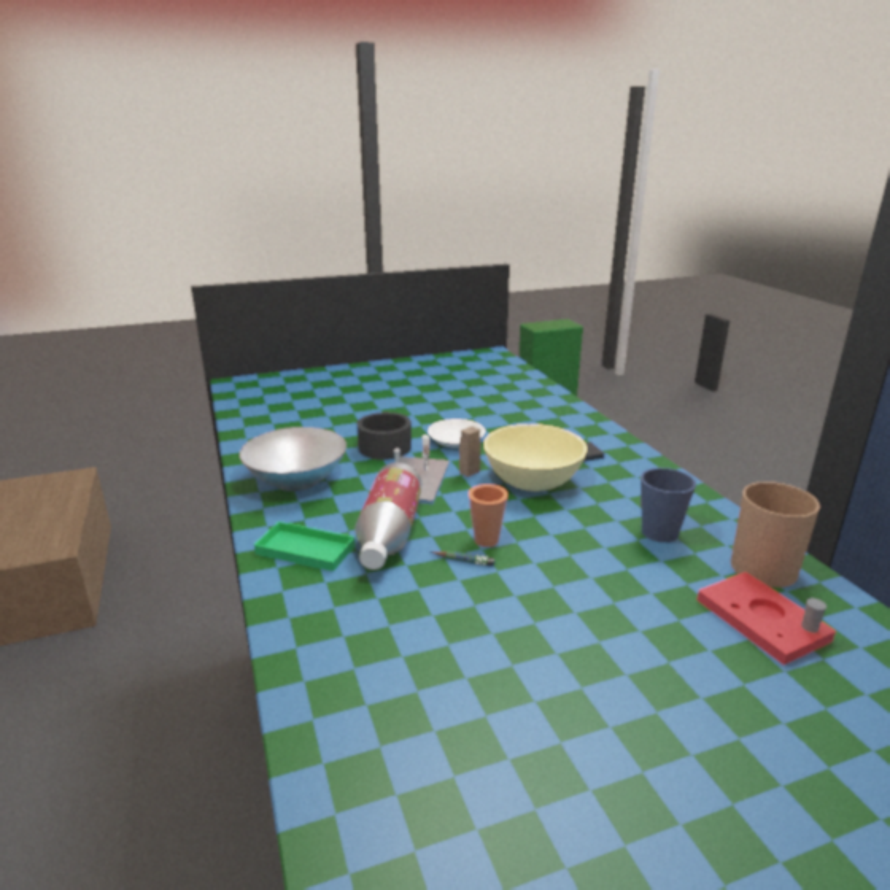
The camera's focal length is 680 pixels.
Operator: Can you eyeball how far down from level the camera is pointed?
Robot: about 25°
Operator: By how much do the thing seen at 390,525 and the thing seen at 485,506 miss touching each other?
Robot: about 76 millimeters
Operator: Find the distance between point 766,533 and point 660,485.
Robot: about 165 millimeters
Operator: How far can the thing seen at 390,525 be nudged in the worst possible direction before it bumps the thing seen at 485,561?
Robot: about 32 millimeters
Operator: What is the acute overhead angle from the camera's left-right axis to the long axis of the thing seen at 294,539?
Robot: about 19°
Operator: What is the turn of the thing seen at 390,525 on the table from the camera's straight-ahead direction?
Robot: about 6°
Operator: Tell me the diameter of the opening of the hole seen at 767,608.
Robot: about 38 millimeters
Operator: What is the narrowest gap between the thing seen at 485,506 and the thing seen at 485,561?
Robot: about 32 millimeters
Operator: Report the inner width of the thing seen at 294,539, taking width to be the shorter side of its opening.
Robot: about 57 millimeters
